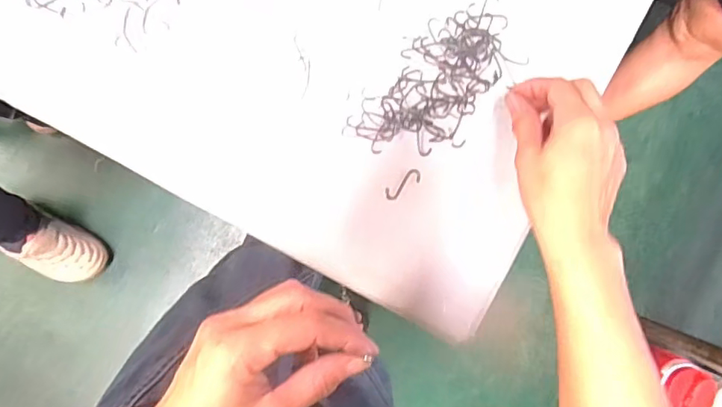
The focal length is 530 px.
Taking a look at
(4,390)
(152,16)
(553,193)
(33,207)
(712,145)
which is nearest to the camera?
(553,193)

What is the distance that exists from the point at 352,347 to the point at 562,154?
0.171m

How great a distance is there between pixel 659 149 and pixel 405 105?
1124 mm

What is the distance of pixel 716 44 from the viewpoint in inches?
32.44

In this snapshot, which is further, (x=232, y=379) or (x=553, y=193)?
(x=553, y=193)

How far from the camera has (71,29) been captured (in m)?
0.403

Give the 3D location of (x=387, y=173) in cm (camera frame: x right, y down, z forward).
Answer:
(2.2, -2.4, 42.4)

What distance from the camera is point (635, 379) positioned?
0.962 feet

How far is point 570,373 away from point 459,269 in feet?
0.419

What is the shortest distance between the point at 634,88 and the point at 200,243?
0.938 m

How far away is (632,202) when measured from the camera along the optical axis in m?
1.298

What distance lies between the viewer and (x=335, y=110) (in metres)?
0.422

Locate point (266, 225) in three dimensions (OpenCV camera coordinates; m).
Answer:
(-0.074, 0.017, 0.428)

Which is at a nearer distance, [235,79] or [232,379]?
[232,379]

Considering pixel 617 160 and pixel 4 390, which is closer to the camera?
pixel 617 160

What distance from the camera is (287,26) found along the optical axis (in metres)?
0.418

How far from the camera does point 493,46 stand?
0.429 metres

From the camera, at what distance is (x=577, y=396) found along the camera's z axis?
12.08 inches

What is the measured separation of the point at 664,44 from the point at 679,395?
709 mm

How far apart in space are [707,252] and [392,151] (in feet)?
3.972

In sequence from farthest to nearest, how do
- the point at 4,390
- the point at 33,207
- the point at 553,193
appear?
the point at 4,390 → the point at 33,207 → the point at 553,193

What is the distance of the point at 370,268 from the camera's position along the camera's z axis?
422mm

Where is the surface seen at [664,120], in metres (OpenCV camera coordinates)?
(0.761, -0.207, 1.271)
